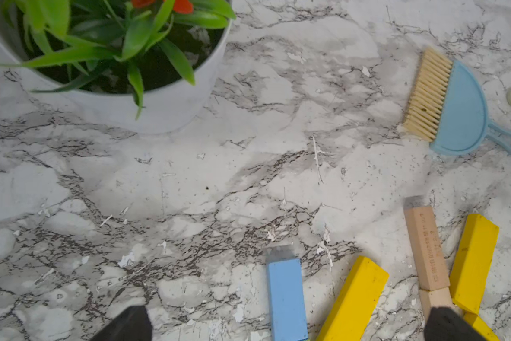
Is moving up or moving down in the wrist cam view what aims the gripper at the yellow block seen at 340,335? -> down
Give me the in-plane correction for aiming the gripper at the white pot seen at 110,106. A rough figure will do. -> left: 10 centimeters, up: 4 centimeters
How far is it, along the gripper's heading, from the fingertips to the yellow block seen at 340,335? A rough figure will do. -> 9 centimeters
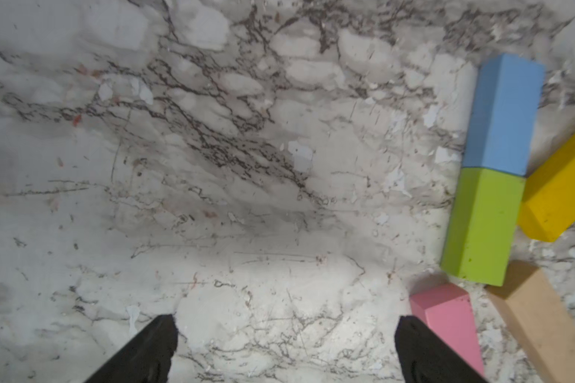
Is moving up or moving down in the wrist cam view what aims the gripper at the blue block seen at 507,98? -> up
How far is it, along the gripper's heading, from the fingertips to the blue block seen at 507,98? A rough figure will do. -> 8 centimeters
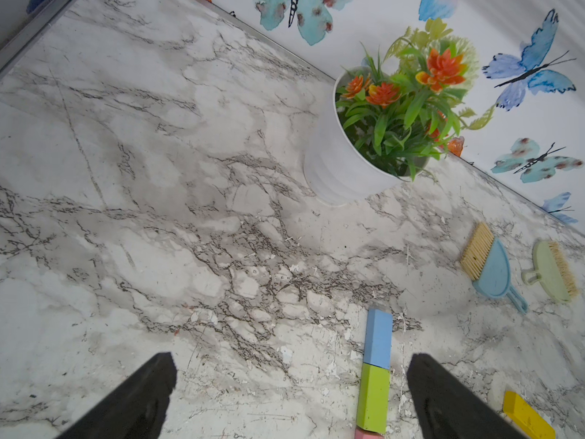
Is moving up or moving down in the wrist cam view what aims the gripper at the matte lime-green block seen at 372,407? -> down
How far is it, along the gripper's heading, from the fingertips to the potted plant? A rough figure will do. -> 17 centimeters
